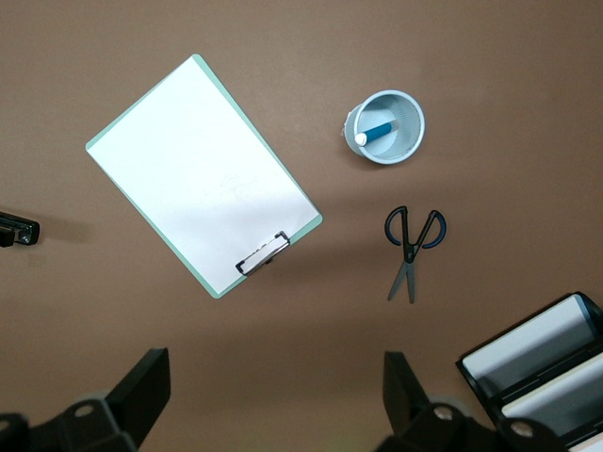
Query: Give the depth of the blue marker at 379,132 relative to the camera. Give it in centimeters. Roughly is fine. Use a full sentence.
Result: The distance from the camera to the blue marker at 379,132 is 52 centimeters.
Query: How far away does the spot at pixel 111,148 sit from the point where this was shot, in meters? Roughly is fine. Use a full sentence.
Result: The distance between the lens and the spot at pixel 111,148 is 0.54 meters.
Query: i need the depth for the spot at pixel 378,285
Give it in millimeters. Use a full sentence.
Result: From the viewpoint of this photo, the spot at pixel 378,285 is 602 millimeters away.
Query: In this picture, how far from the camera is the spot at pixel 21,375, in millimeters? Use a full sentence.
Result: Looking through the camera, the spot at pixel 21,375 is about 617 millimeters away.
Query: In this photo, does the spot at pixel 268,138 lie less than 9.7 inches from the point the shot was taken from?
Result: Nope
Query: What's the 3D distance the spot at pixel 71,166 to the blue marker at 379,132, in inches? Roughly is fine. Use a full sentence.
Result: The actual distance between the spot at pixel 71,166 and the blue marker at 379,132 is close to 18 inches.
